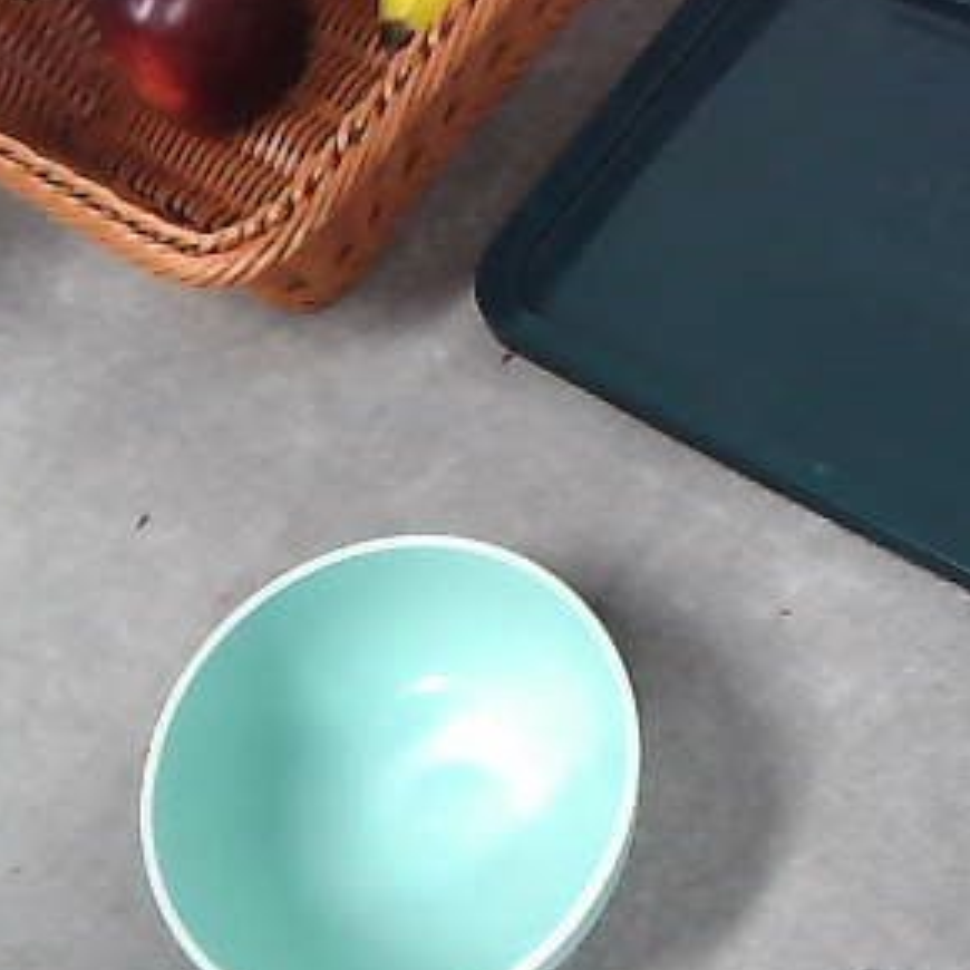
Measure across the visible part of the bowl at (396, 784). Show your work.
Physical size ≈ 12.4 cm
Opposite edges: (142, 786), (637, 786)
Size in the image = 637 - 142 = 495 px
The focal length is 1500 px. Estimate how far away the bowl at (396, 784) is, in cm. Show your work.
Distance from the camera = focal length × physical size / size in the image = 1500 × 12.4 / 495 = 37.6 cm
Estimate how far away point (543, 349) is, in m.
0.43
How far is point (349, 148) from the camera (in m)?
0.41
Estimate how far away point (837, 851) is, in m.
0.36
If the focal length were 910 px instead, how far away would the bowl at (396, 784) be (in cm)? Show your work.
Distance from the camera = focal length × physical size / size in the image = 910 × 12.4 / 495 = 22.8 cm
